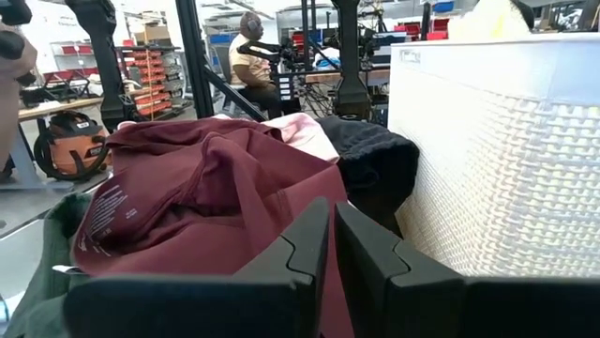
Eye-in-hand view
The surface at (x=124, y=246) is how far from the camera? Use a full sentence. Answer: Looking through the camera, the surface at (x=124, y=246) is about 210 mm away.
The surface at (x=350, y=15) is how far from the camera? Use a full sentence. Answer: Looking through the camera, the surface at (x=350, y=15) is about 699 mm away.
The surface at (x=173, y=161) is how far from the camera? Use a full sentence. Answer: Looking through the camera, the surface at (x=173, y=161) is about 239 mm away.
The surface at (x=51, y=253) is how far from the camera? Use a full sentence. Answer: Looking through the camera, the surface at (x=51, y=253) is about 236 mm away.
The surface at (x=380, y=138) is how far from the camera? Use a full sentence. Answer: Looking through the camera, the surface at (x=380, y=138) is about 291 mm away.
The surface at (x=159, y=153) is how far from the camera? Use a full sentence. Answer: Looking through the camera, the surface at (x=159, y=153) is about 256 mm away.
